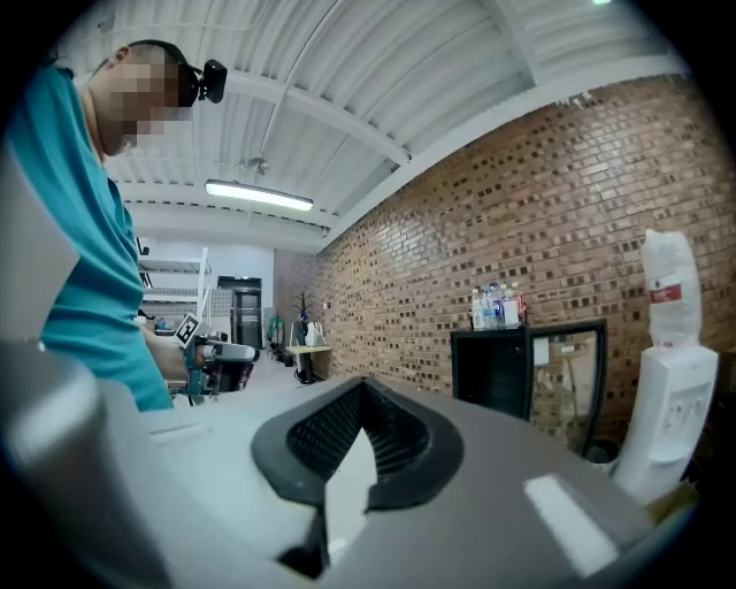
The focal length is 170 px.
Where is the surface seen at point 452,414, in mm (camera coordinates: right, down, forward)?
(37, 54, 59)

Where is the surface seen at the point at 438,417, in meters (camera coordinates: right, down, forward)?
(0.031, 0.054, 0.059)

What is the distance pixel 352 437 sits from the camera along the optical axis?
86mm

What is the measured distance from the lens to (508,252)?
40.10 inches

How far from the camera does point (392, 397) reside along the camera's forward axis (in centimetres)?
7.9

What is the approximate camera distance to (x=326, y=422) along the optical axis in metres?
0.07

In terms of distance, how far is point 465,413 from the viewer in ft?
0.19

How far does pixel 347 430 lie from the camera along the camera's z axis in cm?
8.3

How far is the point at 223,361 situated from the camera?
7.83 inches

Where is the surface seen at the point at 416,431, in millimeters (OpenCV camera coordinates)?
(22, 61, 59)

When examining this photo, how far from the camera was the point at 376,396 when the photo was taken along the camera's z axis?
0.287 ft

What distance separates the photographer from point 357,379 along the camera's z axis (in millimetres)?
99
